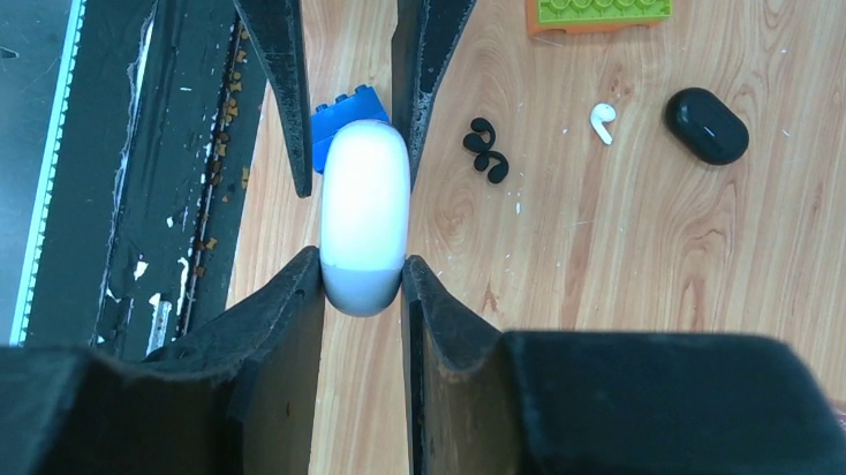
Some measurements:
Q: What width must the gripper clear to close on the white charging case at column 364, row 217?
A: approx. 21 millimeters
Q: real length of the black case at column 707, row 126?
A: approx. 66 millimeters
Q: From where this photo was taken, how far away is the black case at column 707, row 126?
A: approx. 362 millimeters
Q: If you measured straight from the worktop at column 636, row 274 to the black case at column 707, row 126 with a ruler, what would you get?
A: approx. 122 millimeters
Q: Could you tell me how long the white charging case at column 364, row 217 is in the real world?
A: approx. 50 millimeters
